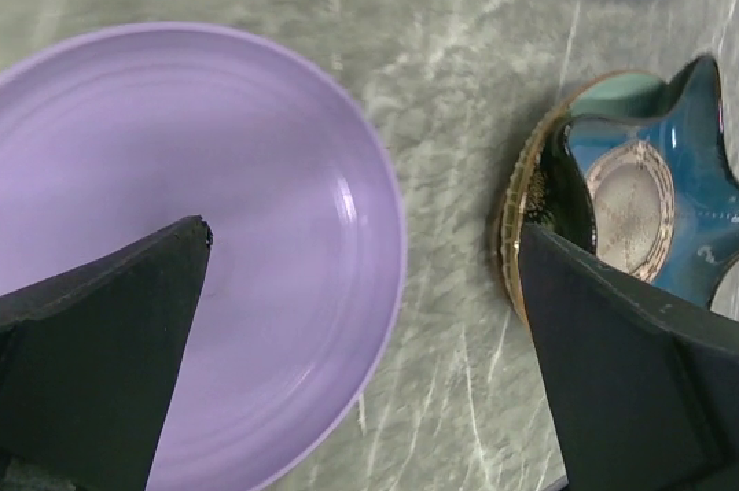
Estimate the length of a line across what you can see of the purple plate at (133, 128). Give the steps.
True span ≈ 19.7 cm
Opposite edges: (6, 73), (358, 394)
Apparent span = sqrt((358 - 6)^2 + (394 - 73)^2) = 476 px
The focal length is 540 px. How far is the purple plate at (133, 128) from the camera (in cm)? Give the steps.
Distance = focal length * true span / apparent span = 540 * 19.7 / 476 = 22.3 cm
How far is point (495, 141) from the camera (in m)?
0.34
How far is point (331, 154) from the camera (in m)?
0.27
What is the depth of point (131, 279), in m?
0.10
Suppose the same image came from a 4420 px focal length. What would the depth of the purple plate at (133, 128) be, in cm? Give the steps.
Distance = focal length * true span / apparent span = 4420 * 19.7 / 476 = 182.9 cm
